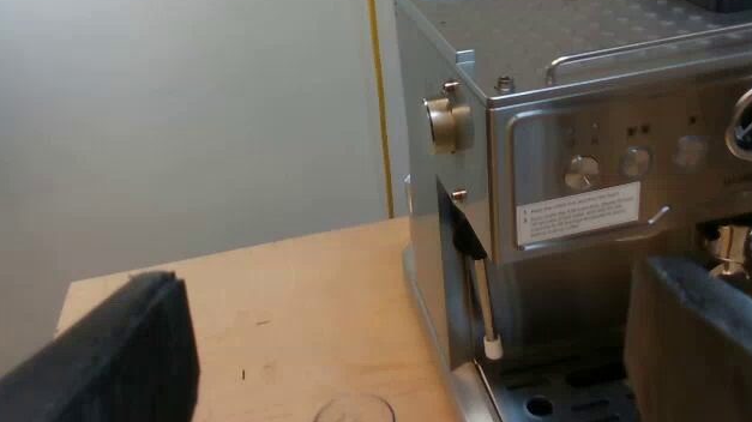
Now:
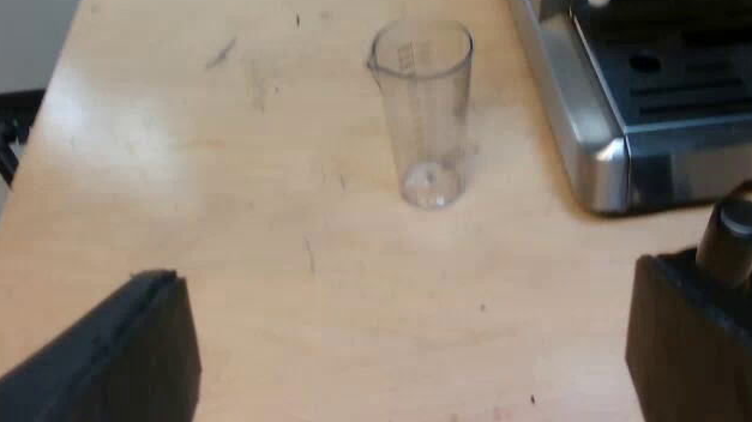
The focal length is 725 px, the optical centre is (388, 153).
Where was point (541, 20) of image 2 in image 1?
[452, 369]
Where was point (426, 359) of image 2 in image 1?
out of view
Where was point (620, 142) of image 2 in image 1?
out of view
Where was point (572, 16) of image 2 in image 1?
[477, 363]
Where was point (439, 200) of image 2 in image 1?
out of view
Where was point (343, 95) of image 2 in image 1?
out of view
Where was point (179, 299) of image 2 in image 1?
on the gripper
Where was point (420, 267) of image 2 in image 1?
out of view
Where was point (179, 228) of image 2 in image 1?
out of view
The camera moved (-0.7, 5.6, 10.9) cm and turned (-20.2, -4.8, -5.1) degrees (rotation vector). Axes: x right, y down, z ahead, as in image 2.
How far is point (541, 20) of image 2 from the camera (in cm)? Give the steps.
In image 1: (452, 369)
Lens distortion: small
With the camera's turn undone = (452, 369) rotated by (20.2, 4.8, 5.1) degrees = (503, 116)
Disparity in y = 116 − 20 = 96 px
Pixels from centre = 116 − 153 = -37 px
Depth = (focal length × move down − pixels from centre × move ahead) / disparity = (725 × 5.6 − (-37) × 10.9) / 96 = (4060 − (-403.3)) / 96 = 4463.3 / 96 = 46.5 cm
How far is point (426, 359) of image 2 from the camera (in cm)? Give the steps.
In image 1: out of view, so can't triangulate
Estimated depth ≈ 37.4 cm
